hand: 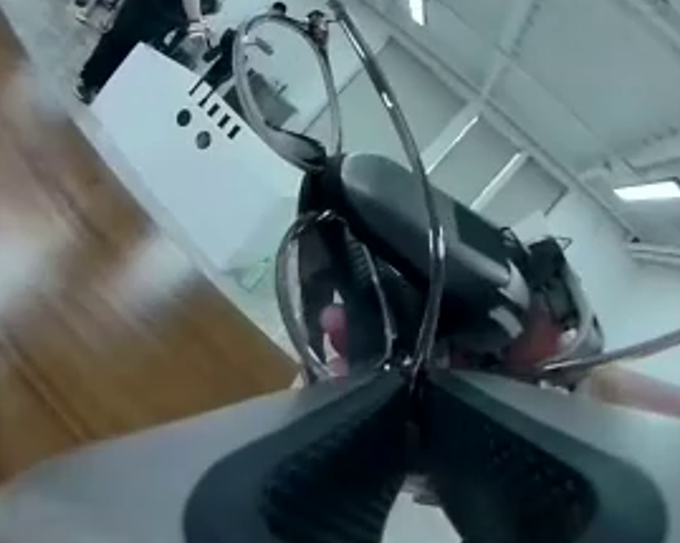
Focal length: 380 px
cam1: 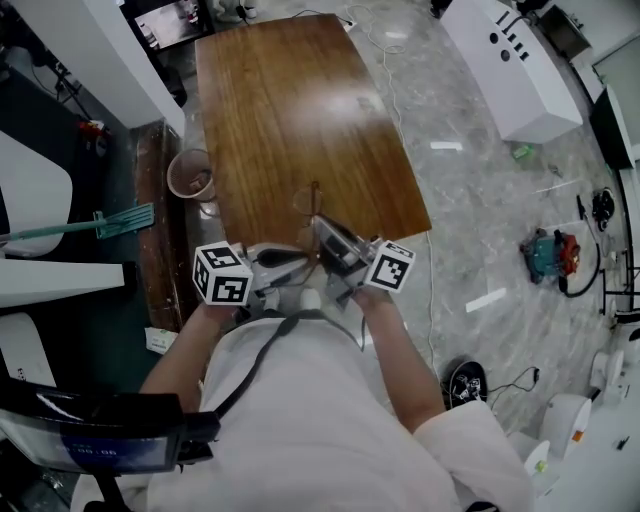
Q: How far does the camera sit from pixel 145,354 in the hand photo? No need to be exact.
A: 39 cm.
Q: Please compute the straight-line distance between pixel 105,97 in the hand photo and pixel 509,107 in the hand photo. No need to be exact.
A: 407 cm.
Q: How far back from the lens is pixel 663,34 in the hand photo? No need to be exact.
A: 158 cm.
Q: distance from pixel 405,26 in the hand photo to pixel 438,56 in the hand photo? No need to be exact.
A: 56 cm.
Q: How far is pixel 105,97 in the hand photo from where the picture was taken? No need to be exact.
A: 218 cm.
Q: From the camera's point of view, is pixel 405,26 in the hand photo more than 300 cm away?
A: Yes.
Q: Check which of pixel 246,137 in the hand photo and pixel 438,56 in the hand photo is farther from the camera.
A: Pixel 438,56 in the hand photo.
